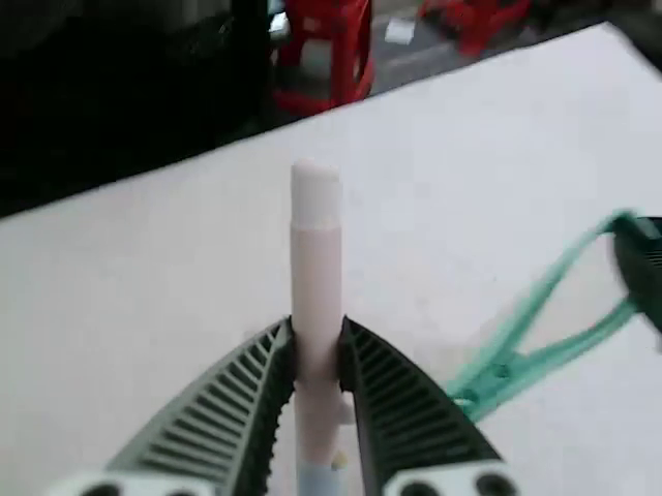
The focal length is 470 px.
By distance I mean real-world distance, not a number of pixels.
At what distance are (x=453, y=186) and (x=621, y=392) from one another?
251 millimetres

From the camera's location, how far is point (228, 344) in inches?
16.24

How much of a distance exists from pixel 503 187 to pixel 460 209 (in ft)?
0.197

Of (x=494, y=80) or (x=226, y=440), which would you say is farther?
(x=494, y=80)

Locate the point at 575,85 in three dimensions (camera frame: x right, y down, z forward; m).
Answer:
(0.323, -0.217, 0.620)

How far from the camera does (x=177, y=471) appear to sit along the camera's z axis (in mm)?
81

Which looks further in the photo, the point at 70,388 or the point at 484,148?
the point at 484,148

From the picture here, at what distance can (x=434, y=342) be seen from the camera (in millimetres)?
417

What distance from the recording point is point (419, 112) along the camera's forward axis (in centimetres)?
58.2

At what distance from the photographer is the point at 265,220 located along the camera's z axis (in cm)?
48.7

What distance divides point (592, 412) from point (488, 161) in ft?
0.924

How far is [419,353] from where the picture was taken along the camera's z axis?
0.411 m

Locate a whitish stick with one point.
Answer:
(316,238)

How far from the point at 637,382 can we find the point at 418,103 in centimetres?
38.5

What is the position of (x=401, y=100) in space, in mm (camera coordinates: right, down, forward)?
(90, -189, 594)

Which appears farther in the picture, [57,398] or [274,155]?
[274,155]

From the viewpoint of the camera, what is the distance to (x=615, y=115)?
589 mm

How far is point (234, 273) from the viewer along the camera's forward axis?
452mm
